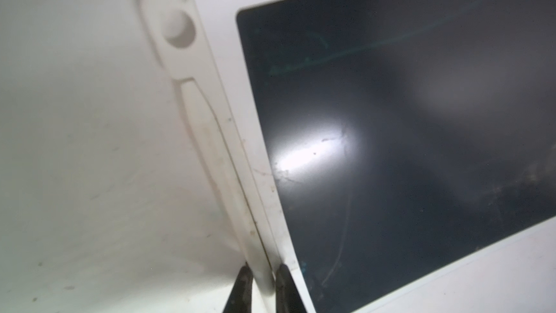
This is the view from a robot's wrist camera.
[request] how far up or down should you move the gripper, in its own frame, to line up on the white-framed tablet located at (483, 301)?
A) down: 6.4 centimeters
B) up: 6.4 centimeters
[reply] A
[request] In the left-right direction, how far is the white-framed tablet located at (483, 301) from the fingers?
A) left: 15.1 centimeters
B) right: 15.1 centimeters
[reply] B
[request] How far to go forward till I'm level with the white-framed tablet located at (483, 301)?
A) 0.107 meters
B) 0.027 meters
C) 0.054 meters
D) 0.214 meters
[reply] B
